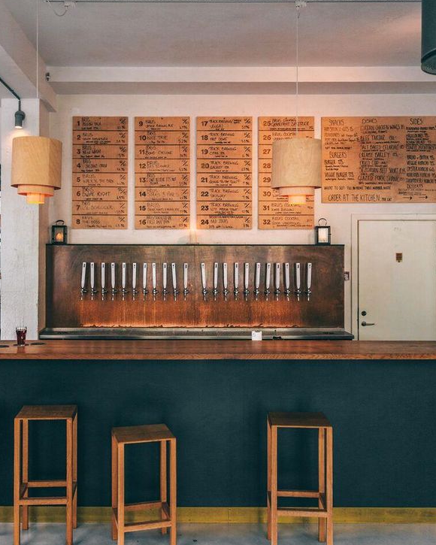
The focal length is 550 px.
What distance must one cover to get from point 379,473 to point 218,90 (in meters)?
3.62

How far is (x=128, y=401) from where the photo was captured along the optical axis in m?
3.24

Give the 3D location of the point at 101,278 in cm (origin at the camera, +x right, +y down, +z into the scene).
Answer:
(-112, 6, 521)

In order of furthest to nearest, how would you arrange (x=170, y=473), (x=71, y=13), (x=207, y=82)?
(x=207, y=82) → (x=71, y=13) → (x=170, y=473)

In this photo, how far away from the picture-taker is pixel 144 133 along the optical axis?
5.34 metres

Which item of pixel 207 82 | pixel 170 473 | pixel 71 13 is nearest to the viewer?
pixel 170 473

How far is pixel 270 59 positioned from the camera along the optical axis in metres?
4.73

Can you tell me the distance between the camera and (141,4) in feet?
12.1

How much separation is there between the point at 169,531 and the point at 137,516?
248 millimetres

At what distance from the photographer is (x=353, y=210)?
547cm

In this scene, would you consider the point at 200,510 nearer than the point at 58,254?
Yes

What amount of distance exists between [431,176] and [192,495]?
3878 mm

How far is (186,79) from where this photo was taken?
4.89 metres

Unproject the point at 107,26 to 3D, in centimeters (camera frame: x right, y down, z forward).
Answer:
(-83, -186, 405)

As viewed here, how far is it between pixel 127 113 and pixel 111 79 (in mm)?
496

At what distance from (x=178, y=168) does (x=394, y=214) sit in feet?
7.18

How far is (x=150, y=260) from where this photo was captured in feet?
17.3

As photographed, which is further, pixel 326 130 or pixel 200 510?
pixel 326 130

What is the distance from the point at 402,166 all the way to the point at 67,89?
3352mm

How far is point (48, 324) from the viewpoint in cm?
518

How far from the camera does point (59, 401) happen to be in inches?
127

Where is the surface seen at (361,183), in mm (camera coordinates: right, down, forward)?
(1423, -887, 5446)

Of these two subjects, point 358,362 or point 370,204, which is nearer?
point 358,362
